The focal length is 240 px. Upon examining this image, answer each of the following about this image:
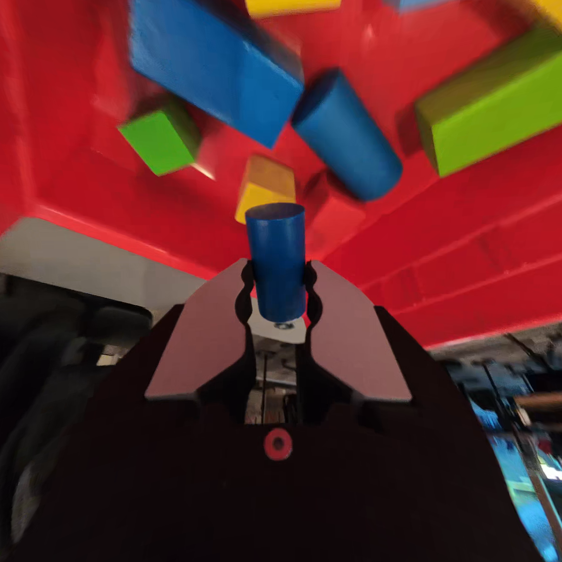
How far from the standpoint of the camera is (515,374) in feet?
10.634

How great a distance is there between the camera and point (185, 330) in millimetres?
81

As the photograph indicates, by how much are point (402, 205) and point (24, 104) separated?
0.203 meters

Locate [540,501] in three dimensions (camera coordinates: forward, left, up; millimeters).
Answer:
(3596, -3957, -3368)

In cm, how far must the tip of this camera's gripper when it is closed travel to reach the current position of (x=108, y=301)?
31.3

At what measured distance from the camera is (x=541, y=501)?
11.774ft

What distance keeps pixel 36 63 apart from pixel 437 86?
164 mm

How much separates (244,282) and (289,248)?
2.6cm

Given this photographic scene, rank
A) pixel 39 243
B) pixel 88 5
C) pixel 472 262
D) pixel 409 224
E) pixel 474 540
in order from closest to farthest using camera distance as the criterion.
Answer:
pixel 474 540 < pixel 88 5 < pixel 472 262 < pixel 409 224 < pixel 39 243

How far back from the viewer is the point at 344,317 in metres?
0.088

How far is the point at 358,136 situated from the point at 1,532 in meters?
0.527

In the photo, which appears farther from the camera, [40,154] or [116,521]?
[40,154]

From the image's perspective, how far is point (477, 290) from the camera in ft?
0.424

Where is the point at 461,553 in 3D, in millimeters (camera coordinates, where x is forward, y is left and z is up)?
(37, -28, -43)

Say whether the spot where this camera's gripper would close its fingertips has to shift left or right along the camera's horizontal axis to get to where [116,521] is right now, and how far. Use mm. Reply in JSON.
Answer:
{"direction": "left", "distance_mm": 27}

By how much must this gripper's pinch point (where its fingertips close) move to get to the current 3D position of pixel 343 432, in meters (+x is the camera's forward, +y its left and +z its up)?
(-0.092, -0.014, -0.042)

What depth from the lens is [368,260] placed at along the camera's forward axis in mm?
186

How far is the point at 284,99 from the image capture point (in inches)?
3.83

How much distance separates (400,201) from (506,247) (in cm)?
7.3

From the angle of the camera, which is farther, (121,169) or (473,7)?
(121,169)

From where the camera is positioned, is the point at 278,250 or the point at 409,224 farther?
the point at 409,224

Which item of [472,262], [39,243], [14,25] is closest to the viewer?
[14,25]

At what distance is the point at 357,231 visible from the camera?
20.2 cm

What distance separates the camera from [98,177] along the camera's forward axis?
14.2cm

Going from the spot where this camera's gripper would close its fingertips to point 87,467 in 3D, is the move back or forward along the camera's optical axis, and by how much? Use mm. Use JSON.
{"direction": "back", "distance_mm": 95}

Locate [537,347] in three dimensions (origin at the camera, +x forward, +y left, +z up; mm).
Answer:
(2377, -2589, -665)

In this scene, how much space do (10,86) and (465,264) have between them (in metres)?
0.208
